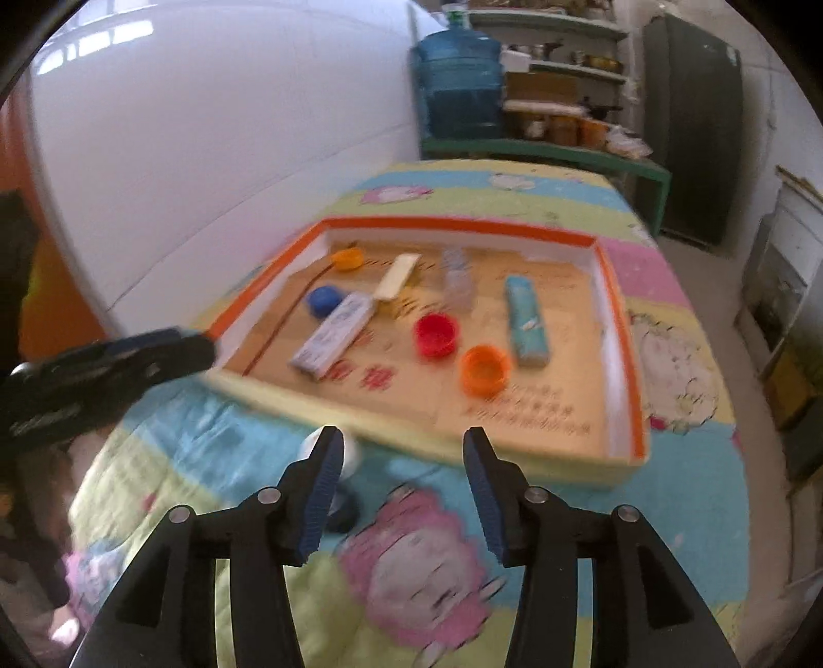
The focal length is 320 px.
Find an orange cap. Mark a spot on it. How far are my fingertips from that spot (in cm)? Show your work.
Where the fingertips would meet: pixel (407, 439), depth ≈ 12.9 cm
Orange cap: pixel (485, 369), depth ≈ 19.3 cm
Forward = object depth - fingertip depth = 19.3 - 12.9 = 6.4 cm
Right of the fingertips ≈ 4.9 cm
Down from the fingertips ≈ -2.6 cm
Distance = sqrt(forward^2 + right^2 + down^2) = sqrt(6.4^2 + 4.9^2 + (-2.6)^2) = 8.5 cm
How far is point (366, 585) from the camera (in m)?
0.119
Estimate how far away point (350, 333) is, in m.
0.221
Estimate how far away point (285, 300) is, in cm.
27.5
